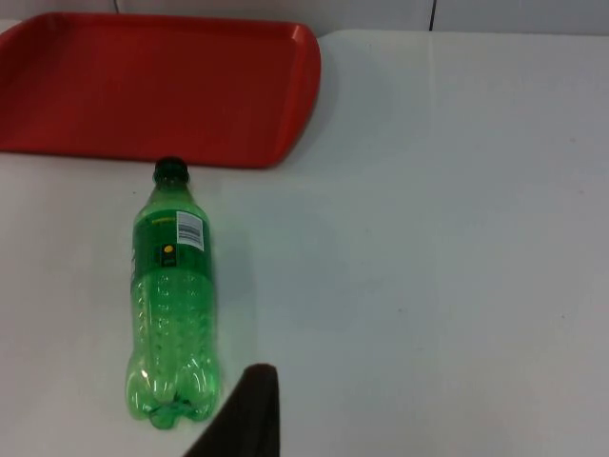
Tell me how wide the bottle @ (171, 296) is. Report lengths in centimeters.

approx. 6.1 centimeters

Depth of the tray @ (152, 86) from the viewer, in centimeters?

approx. 66.2 centimeters

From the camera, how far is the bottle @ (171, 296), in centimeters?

approx. 40.9 centimeters

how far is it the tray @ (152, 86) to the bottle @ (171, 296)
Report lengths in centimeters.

approx. 34.2 centimeters

